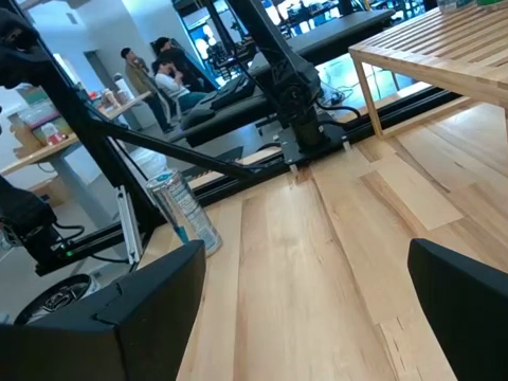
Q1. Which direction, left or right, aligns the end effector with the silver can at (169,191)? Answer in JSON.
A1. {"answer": "left"}

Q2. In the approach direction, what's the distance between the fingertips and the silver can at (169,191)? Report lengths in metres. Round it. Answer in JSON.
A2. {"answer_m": 0.34}

